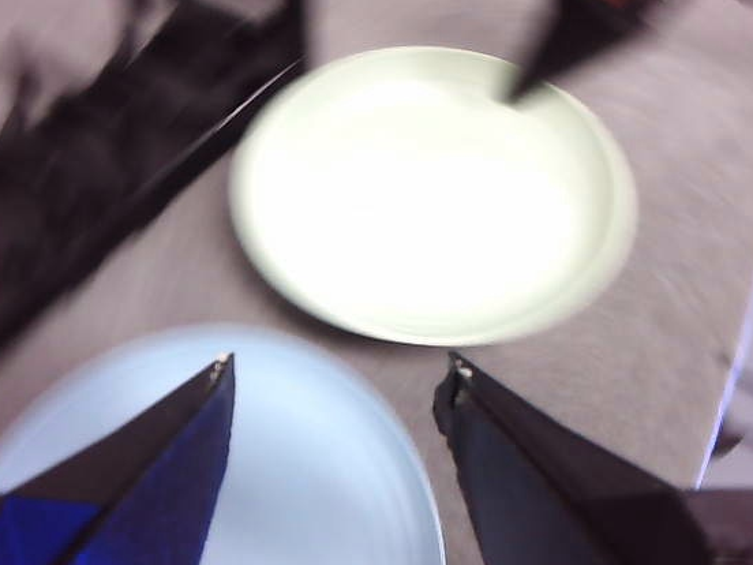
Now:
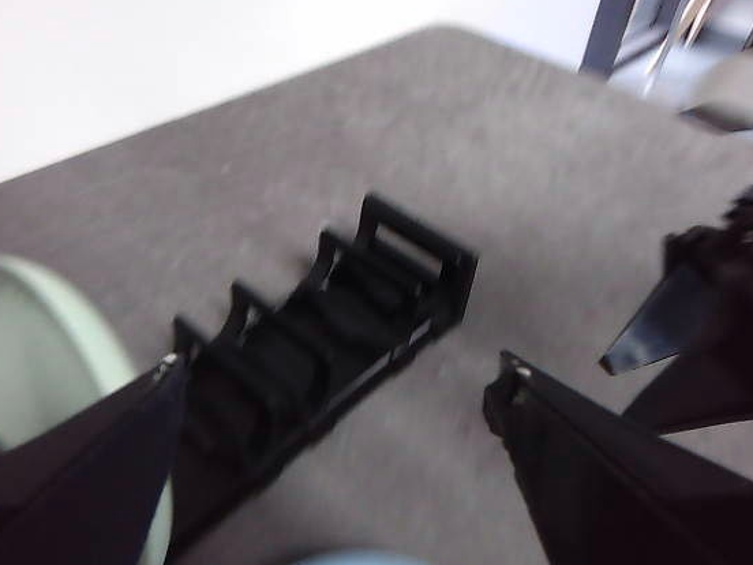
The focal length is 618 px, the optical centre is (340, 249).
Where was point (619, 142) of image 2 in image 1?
out of view
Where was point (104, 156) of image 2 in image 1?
out of view
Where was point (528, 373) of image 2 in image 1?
on the gripper
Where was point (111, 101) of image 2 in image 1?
out of view
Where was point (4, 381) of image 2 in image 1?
out of view
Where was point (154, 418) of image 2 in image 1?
on the gripper
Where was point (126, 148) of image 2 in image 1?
out of view
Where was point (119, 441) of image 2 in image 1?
on the gripper
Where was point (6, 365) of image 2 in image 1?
out of view
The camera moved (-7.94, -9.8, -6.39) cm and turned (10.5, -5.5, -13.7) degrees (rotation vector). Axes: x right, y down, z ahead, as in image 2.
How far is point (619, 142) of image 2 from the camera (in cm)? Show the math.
In image 1: out of view, so can't triangulate
Estimated depth ~ 81.1 cm
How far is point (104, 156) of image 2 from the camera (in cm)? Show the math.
In image 1: out of view, so can't triangulate
Estimated depth ~ 73.0 cm
